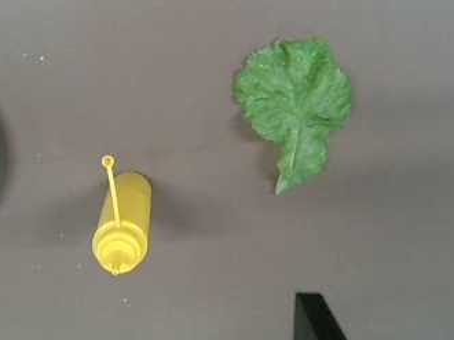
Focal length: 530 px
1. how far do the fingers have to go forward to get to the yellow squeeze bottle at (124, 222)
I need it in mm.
About 293 mm.
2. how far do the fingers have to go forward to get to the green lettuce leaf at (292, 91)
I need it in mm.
About 408 mm.
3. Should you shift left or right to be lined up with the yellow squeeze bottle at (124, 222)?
Left.
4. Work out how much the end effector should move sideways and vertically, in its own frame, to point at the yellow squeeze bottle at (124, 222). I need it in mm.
Left: 33 mm, then down: 71 mm.
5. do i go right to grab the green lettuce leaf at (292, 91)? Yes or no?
Yes.
